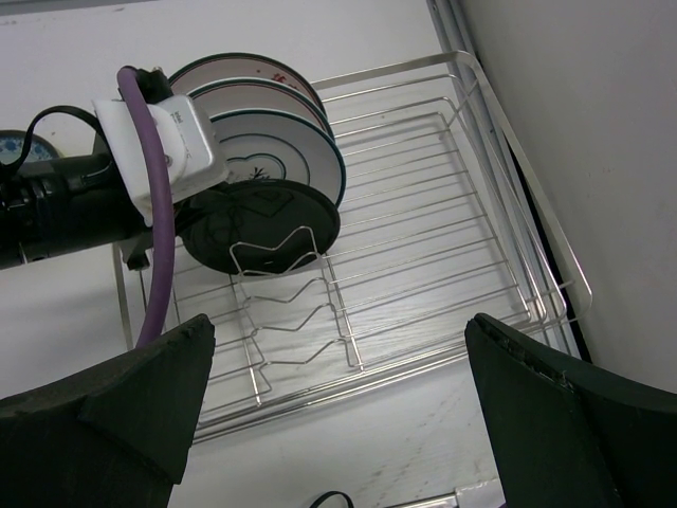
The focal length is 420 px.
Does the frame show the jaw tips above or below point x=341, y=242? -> Below.
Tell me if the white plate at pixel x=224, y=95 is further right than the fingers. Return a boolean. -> False
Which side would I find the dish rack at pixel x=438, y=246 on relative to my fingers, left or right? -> Right.
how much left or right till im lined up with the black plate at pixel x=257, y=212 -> Left by 7 cm.
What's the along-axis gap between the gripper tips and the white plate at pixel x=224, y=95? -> 25 cm.
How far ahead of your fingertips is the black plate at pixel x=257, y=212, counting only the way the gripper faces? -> 20 cm.
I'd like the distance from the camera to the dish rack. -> 49 cm.
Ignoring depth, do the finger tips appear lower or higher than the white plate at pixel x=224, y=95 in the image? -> Lower.
